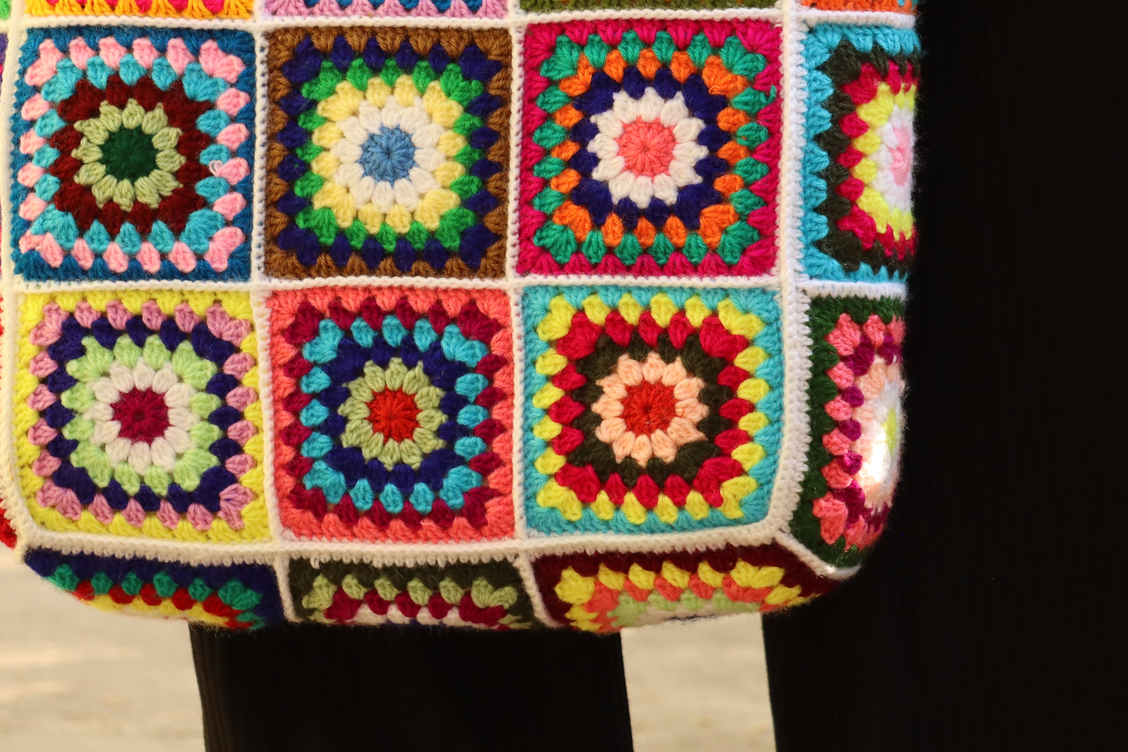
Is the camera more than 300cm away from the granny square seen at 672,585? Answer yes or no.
no
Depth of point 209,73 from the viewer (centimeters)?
127cm
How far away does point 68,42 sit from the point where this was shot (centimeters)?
128cm
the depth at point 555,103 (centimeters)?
125cm
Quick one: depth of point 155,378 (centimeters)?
128cm
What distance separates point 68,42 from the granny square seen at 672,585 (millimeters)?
322mm
